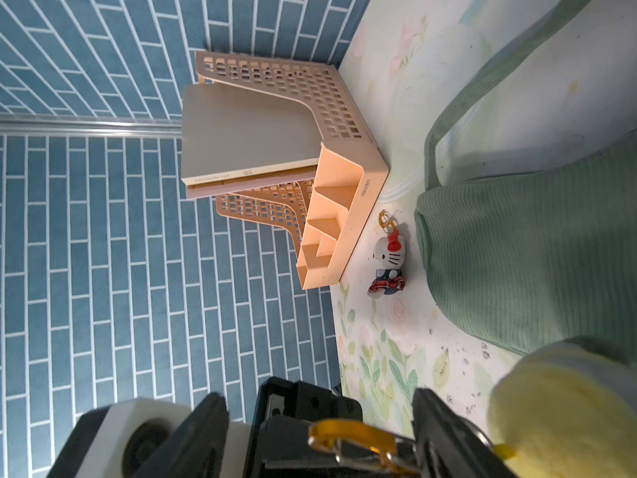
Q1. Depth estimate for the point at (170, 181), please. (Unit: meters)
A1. 0.720 m

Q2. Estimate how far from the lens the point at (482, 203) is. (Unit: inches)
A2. 9.4 in

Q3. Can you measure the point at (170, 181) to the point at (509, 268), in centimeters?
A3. 76.3 cm

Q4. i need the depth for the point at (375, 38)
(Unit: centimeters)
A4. 41.9 cm

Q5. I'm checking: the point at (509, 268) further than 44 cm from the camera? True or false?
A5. false

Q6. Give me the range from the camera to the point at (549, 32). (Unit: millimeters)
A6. 204 mm

